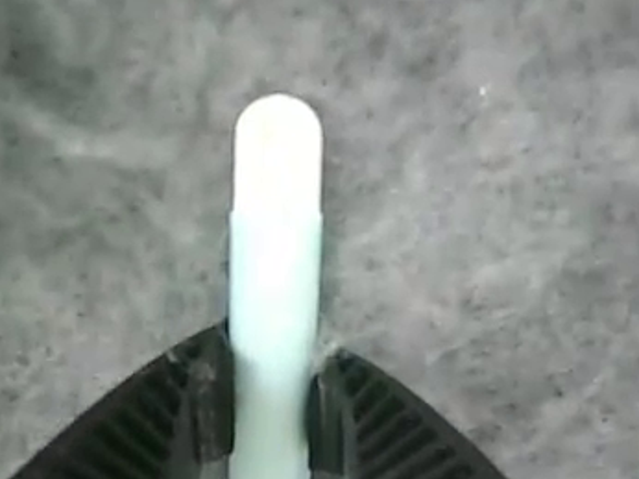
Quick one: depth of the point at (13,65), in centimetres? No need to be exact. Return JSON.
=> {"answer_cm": 12}
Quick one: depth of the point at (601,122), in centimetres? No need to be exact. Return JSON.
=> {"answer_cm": 13}
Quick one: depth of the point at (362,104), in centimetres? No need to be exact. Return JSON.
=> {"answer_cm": 13}
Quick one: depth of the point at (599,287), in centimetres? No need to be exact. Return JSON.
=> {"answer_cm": 14}
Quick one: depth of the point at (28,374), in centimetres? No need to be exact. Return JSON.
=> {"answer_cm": 14}
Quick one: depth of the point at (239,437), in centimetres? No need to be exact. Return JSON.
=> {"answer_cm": 13}
